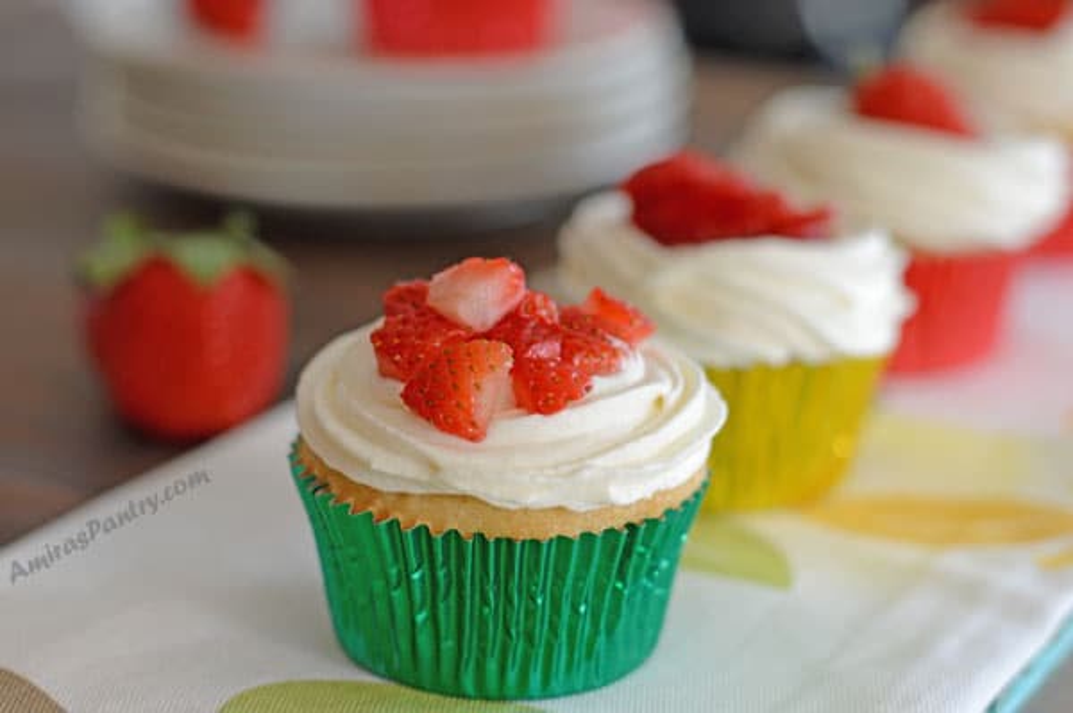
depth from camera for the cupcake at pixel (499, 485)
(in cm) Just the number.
40.4

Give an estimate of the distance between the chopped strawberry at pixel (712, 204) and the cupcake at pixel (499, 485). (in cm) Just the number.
10.6

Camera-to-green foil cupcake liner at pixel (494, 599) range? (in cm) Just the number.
41.5

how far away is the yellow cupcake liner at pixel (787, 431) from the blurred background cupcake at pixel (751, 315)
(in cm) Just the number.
2.8

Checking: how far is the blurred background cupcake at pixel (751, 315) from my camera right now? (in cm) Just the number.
48.0

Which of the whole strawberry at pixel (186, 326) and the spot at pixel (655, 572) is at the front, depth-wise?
spot at pixel (655, 572)

